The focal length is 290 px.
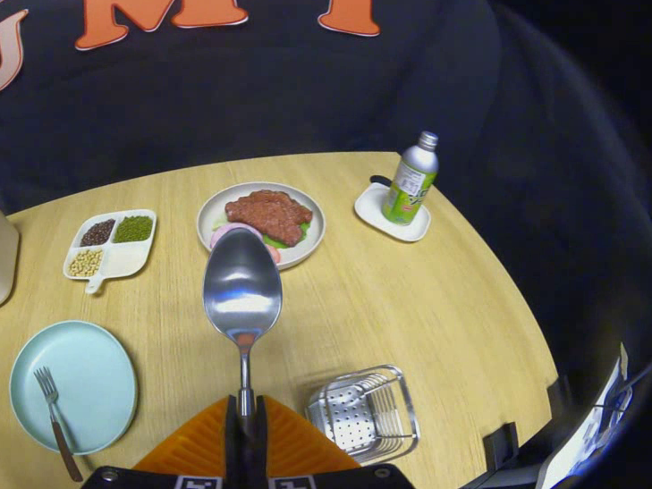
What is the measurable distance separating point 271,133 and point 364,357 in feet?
1.991

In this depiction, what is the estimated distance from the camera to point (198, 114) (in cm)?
57.0

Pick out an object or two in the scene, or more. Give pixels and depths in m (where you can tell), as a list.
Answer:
- pale blue plate [97, 367]: 0.252 m
- metal spoon [241, 291]: 0.143 m
- wooden table [383, 306]: 0.412 m
- fork [55, 417]: 0.179 m
- wire cutlery holder [365, 412]
- bottle [412, 180]: 0.461 m

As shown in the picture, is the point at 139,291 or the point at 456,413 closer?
the point at 456,413

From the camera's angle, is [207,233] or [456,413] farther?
[207,233]

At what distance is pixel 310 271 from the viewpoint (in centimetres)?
43.7

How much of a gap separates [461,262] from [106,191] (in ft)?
2.566

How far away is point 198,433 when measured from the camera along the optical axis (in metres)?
0.083

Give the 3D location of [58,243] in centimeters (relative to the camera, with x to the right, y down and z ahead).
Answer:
(-52.1, -2.4, 40.5)

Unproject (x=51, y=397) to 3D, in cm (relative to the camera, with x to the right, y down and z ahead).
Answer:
(-33.7, 22.0, 19.6)

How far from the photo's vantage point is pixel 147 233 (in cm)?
43.4

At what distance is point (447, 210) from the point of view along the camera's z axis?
24.49 inches

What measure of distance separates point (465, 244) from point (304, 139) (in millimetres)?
478

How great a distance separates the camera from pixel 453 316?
1.376 ft

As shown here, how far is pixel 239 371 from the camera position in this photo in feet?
1.004

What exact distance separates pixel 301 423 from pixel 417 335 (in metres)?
0.320

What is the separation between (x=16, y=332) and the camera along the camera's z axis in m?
0.248

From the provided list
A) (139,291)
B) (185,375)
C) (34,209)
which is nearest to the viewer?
(185,375)
